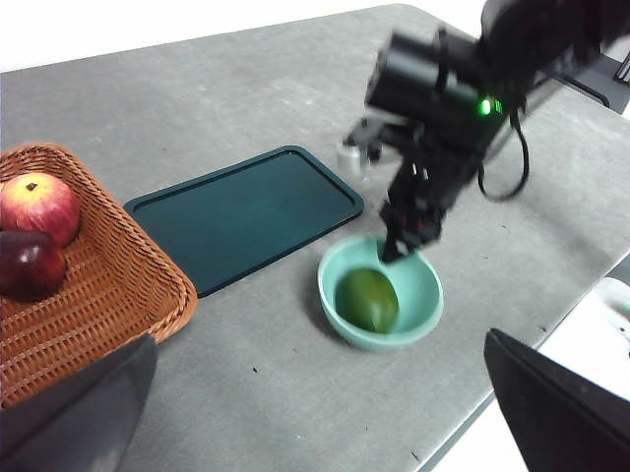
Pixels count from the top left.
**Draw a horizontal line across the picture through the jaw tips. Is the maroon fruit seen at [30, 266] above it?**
yes

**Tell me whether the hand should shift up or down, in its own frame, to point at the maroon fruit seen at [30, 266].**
down

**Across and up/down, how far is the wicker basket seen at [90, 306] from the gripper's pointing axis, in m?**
0.220 metres to the left / 0.139 metres down

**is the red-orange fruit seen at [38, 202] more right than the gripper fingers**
no

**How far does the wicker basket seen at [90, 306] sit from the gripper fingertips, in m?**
0.375 metres

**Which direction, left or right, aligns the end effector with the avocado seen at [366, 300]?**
right

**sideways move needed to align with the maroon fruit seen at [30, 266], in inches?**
10.0 inches to the left

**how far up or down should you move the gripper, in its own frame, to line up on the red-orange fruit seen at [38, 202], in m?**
0.045 metres down

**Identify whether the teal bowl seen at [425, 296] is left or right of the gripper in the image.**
right

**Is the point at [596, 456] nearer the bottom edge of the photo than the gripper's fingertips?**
yes

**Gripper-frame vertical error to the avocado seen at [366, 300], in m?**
0.139 metres down

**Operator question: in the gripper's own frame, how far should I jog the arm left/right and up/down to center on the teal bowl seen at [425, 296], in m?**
0.103 metres to the right / 0.143 metres down

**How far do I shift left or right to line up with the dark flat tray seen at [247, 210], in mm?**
94 millimetres to the left

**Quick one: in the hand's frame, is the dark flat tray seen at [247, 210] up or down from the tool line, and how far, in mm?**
93 millimetres down

